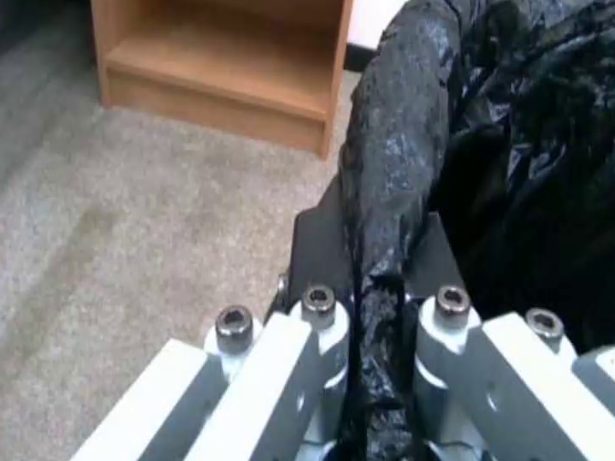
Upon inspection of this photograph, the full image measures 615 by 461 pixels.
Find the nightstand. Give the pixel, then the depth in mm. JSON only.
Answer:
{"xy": [232, 19], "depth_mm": 856}

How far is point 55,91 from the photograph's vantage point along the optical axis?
700mm

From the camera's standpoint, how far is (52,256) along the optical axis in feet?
1.631

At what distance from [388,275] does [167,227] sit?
0.501 m

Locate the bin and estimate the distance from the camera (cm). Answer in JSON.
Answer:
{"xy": [565, 113], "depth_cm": 16.8}

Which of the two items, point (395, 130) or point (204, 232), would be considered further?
point (204, 232)

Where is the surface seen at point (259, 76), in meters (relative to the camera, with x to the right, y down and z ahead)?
(-0.083, -0.200, 0.714)

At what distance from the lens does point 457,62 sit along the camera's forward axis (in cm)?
14.1

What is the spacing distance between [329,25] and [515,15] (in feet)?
2.632

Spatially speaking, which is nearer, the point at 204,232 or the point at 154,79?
the point at 204,232

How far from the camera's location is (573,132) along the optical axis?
17.1cm

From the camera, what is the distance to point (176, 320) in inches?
18.62

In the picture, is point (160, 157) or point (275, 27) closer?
point (160, 157)

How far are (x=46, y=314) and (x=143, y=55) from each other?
1.241 ft

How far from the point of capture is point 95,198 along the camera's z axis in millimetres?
564

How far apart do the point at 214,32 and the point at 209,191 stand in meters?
0.309

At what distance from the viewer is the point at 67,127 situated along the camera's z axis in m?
0.648

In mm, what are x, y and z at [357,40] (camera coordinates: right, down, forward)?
(113, -326, 930)

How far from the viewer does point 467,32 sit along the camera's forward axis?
15.0 centimetres
